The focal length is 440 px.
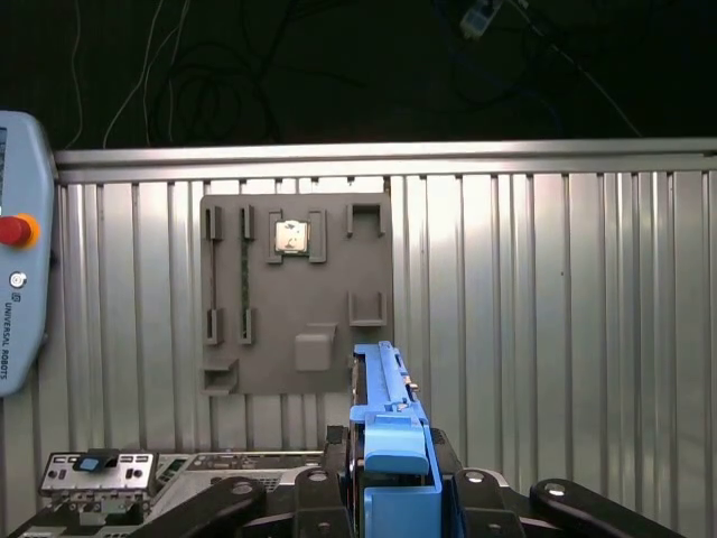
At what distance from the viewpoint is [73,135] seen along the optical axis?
1327mm

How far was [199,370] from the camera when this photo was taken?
0.45 metres

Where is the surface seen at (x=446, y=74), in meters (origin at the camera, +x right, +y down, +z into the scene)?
(0.263, -0.601, 1.322)

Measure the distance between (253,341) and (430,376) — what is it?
0.20m

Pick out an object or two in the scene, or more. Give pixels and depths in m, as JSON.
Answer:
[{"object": "grey fixture plate", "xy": [298, 293], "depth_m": 0.480}, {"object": "disk", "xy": [385, 416], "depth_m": 0.134}, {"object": "teach pendant", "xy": [17, 247], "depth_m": 0.451}]

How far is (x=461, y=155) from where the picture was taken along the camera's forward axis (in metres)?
0.49

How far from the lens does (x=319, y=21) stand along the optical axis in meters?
1.31

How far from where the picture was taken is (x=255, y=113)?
1321 mm

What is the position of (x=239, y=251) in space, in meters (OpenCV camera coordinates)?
(-0.129, -0.025, 0.477)

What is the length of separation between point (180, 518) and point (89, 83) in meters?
1.59

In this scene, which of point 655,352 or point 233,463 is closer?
point 233,463

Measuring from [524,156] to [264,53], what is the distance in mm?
1084

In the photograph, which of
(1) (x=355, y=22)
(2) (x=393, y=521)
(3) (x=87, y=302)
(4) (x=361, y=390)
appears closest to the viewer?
(2) (x=393, y=521)

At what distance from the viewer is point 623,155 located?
0.49 meters

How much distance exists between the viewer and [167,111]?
4.337ft

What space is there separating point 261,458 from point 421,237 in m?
0.29

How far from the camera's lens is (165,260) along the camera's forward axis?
0.49 metres

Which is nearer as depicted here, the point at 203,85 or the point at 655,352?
the point at 655,352
